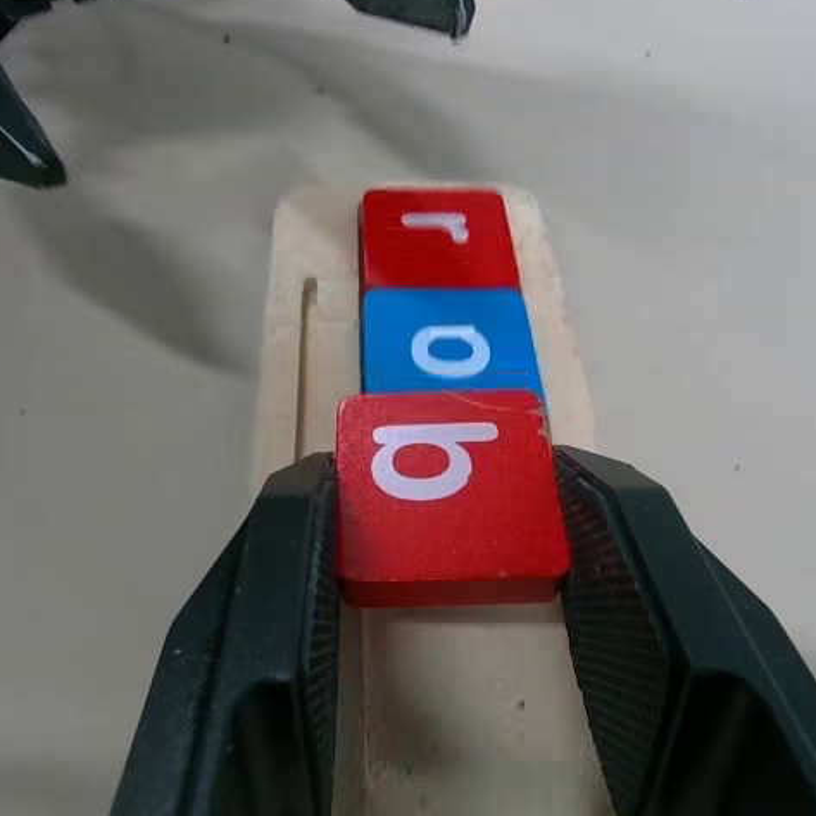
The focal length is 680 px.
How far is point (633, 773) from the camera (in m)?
0.068
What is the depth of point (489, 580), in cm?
8.2
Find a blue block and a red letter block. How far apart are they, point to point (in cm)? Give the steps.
Blue block: at (430, 340), depth ≈ 11.8 cm
Red letter block: at (449, 492), depth ≈ 8.9 cm
Difference in the image plane ≈ 2.2 cm
Depth difference = 11.8 - 8.9 = 2.9 cm
Total distance = √(difference in the image plane² + depth difference²) = √(2.2² + 2.9²) = 3.6 cm
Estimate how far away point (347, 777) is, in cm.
8.4
